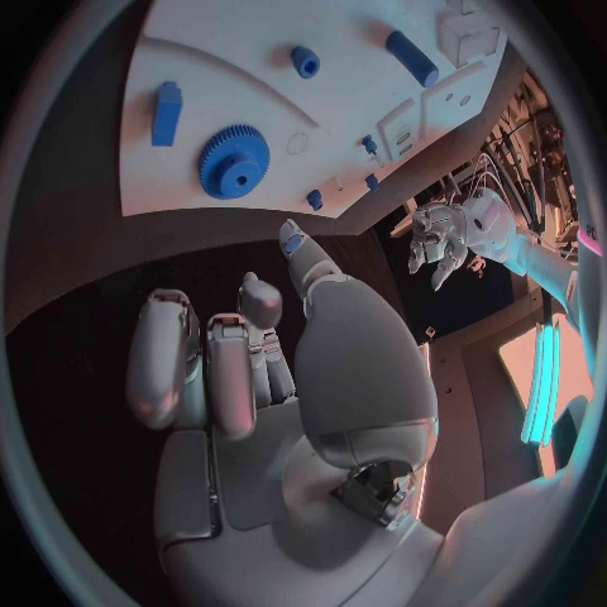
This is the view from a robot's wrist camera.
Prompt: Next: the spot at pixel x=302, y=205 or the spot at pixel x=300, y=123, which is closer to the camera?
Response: spot at pixel x=300, y=123

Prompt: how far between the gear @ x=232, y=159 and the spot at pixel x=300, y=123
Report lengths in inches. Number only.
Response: 2.6

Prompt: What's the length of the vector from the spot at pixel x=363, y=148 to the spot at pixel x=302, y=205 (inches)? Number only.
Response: 4.5

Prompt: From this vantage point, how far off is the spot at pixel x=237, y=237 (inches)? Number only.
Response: 9.7

